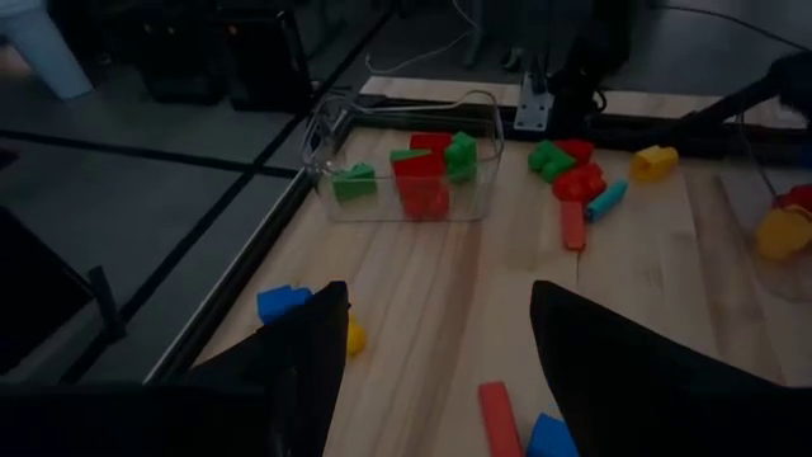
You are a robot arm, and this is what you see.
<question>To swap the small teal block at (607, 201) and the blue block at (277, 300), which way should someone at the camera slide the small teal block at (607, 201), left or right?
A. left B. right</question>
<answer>A. left</answer>
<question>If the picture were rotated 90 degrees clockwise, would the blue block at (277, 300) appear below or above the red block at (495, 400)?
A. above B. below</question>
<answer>A. above</answer>
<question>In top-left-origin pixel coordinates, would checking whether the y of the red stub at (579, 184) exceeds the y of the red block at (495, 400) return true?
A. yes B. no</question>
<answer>B. no</answer>
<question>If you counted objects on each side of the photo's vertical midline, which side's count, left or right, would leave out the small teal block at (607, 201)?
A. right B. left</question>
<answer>B. left</answer>
